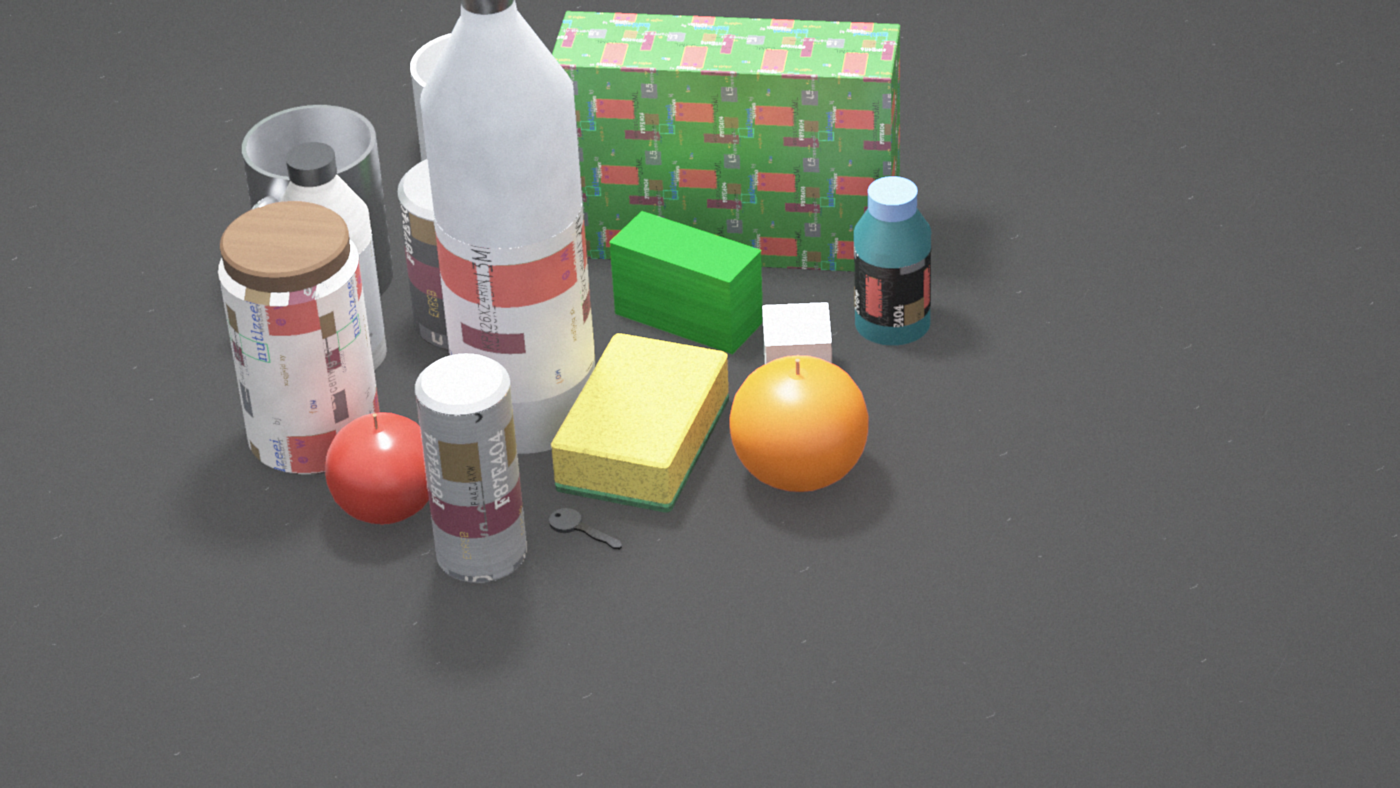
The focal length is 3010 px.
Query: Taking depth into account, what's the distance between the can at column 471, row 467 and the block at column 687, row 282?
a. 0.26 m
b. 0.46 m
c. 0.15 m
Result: a
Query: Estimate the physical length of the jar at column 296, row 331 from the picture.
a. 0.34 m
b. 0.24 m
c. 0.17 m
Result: c
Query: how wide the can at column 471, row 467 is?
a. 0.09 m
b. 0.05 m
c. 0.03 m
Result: b
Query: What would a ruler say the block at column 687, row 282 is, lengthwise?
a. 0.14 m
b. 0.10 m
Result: b
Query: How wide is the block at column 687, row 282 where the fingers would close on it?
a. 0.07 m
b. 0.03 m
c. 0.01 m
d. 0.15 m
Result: a
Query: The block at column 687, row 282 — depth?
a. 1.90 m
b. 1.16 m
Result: a
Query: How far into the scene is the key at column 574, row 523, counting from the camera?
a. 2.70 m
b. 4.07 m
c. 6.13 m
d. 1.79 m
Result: d
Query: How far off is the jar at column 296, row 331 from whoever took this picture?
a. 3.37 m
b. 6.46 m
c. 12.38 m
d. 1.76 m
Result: d
